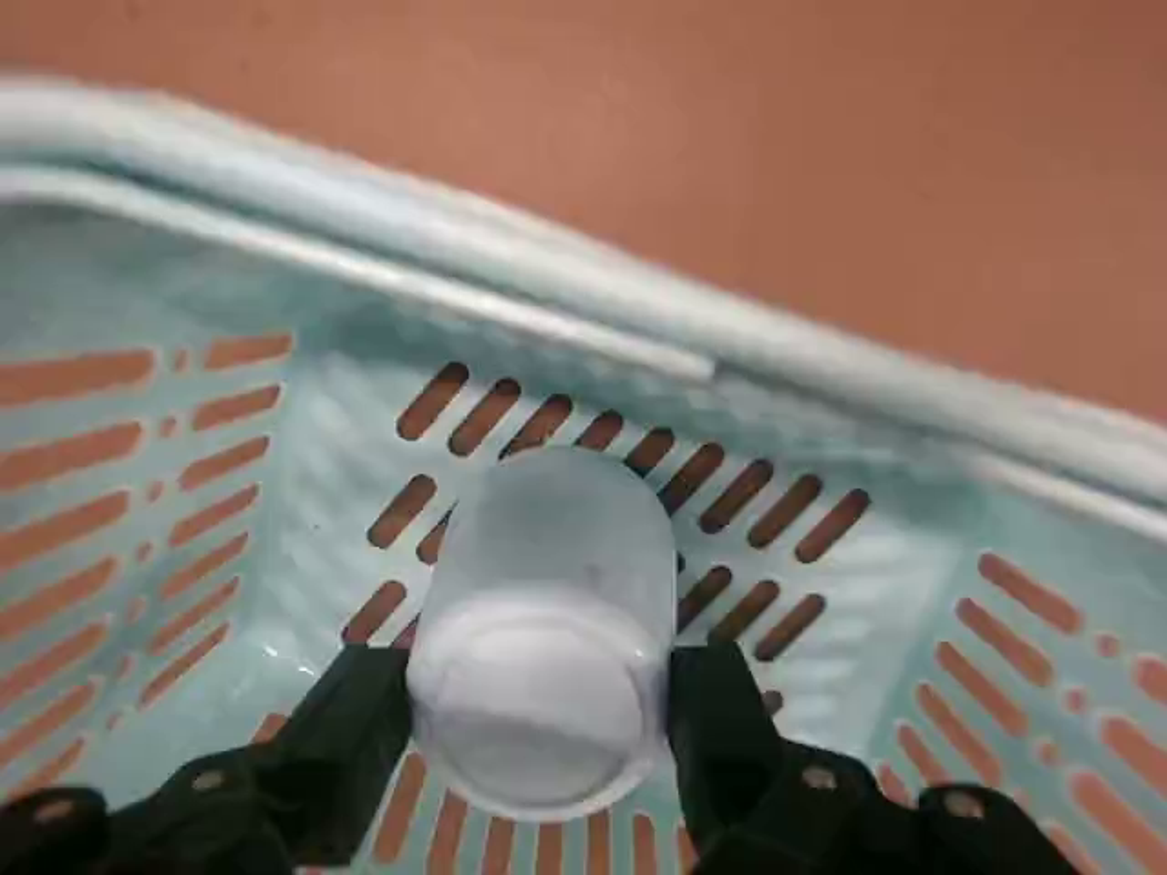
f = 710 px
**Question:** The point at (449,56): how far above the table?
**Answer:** Its height is 0.0 centimeters.

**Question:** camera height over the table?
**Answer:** The camera is at 24.0 centimeters.

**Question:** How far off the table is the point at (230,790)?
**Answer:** It's 15.9 centimeters up.

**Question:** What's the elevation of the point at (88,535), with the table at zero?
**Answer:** It's 9.3 centimeters up.

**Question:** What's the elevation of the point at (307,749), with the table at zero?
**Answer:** It's 14.9 centimeters up.

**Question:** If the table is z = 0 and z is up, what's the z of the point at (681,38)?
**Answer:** It's 0.0 centimeters up.

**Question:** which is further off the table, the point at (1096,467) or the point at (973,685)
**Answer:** It's the point at (1096,467).

